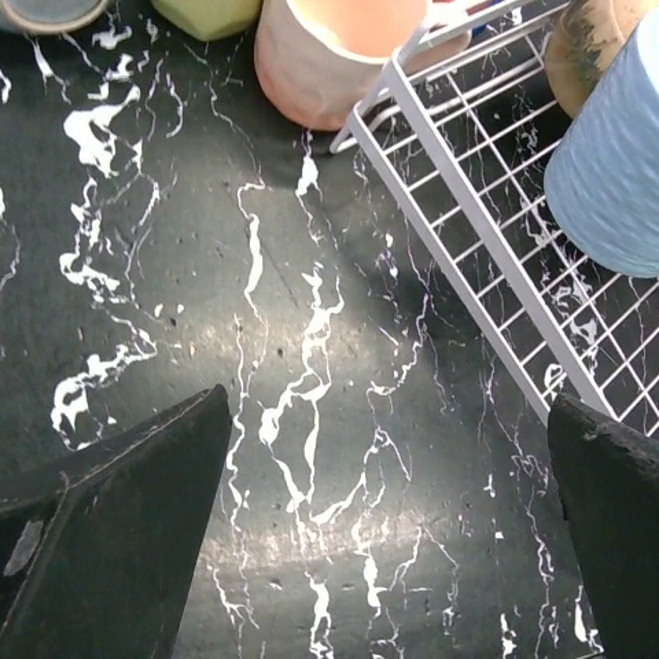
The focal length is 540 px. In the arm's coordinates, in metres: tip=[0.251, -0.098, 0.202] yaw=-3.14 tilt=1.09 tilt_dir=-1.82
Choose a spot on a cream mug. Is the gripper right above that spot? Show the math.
Cream mug: pixel (324, 51)
Spot straight below the gripper: (253, 412)
Offset right in the picture ≈ 0.010 m
Offset up in the picture ≈ 0.181 m
Picture right, in the arm's axes = (cos(yaw), sin(yaw)) = (cos(-3.14), sin(-3.14)) = (-1.000, -0.002)
Picture up, in the arm's axes = (-sin(yaw), cos(yaw)) = (0.002, -1.000)
Move = offset right × picture right + offset up × picture up = 0.010 × (-1.000, -0.002) + 0.181 × (0.002, -1.000) = (-0.010, -0.181) m
Goal = tip + move = (0.251, -0.098) + (-0.010, -0.181) = (0.241, -0.279) m
Distance to move = √((-0.010)² + (-0.181)²) = 0.181 m
Lined up (within 0.02 m)? 0.181 ≥ 0.02, so no
